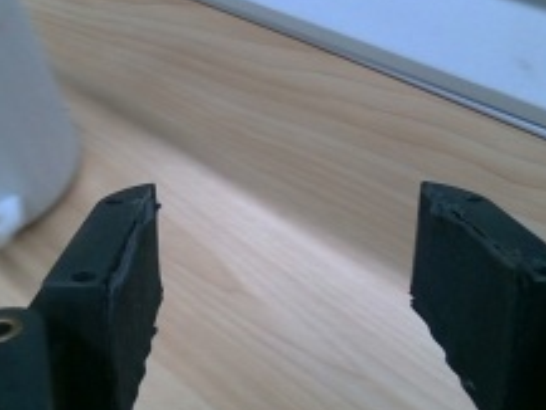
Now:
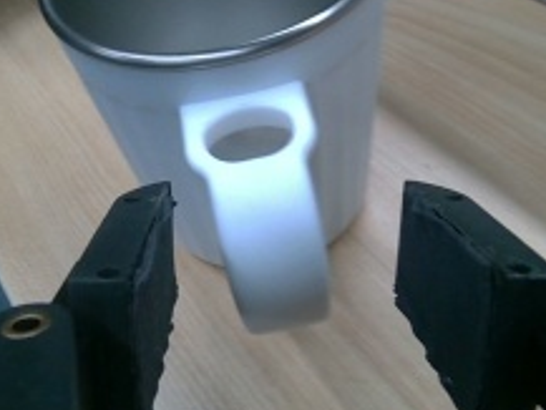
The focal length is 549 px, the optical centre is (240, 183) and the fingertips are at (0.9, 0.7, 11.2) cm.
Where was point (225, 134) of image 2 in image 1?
out of view
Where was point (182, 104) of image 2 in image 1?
out of view
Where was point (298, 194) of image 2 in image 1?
out of view
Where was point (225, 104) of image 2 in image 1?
out of view
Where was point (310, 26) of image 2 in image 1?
out of view
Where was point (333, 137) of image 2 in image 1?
[4, 120]
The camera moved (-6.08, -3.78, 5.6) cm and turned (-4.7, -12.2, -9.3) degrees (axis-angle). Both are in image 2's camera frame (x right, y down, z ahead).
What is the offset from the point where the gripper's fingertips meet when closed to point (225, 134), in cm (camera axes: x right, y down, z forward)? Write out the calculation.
Same point in image 1: out of view, so can't triangulate
Depth by eye ≈ 11.7 cm
Right of the camera = (x − centre x) × depth / focal length = (225 − 240) × 11.7 / 549 = -0.3 cm
Down from the camera = (y − centre y) × depth / focal length = (134 − 183) × 11.7 / 549 = -1.0 cm
From the fingertips = (right, down, depth) − fingertips = (-0.3, -1.0, 11.7) − (0.9, 0.7, 11.2) = (-1.2, -1.7, 0.5) cm
Between the fingers? maybe
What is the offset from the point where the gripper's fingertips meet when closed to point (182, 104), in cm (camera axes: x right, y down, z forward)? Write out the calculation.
Same point in image 1: out of view, so can't triangulate
Depth by eye ≈ 11.7 cm
Right of the camera = (x − centre x) × depth / focal length = (182 − 240) × 11.7 / 549 = -1.2 cm
Down from the camera = (y − centre y) × depth / focal length = (104 − 183) × 11.7 / 549 = -1.7 cm
From the fingertips = (right, down, depth) − fingertips = (-1.2, -1.7, 11.7) − (0.9, 0.7, 11.2) = (-2.1, -2.4, 0.5) cm
Between the fingers? no
